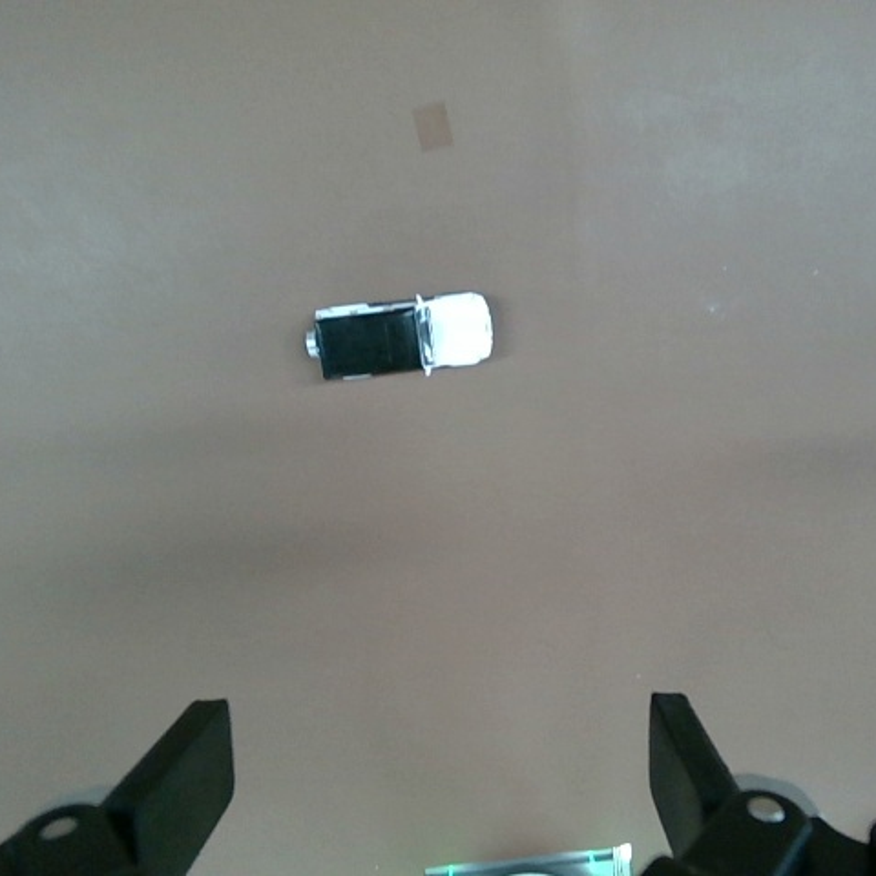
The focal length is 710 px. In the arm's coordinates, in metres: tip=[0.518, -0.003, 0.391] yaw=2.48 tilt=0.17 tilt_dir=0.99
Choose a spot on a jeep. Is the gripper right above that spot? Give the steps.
Jeep: pixel (402, 338)
Going straight down, the gripper lands at: (468, 395)
Gap right in the image ≈ -0.047 m
Gap up in the image ≈ 0.049 m
Image right, in the arm's axes = (cos(yaw), sin(yaw)) = (cos(2.48), sin(2.48)) = (-0.789, 0.614)
Image up, in the arm's axes = (-sin(yaw), cos(yaw)) = (-0.614, -0.789)
Move = gap right × image right + gap up × image up = -0.047 × (-0.789, 0.614) + 0.049 × (-0.614, -0.789) = (0.007, -0.068) m
Goal = tip + move = (0.518, -0.003) + (0.007, -0.068) = (0.525, -0.071) m
Length of the move = √(0.007² + (-0.068)²) = 0.068 m
Lined up (within 0.02 m)? 0.068 ≥ 0.02, so no
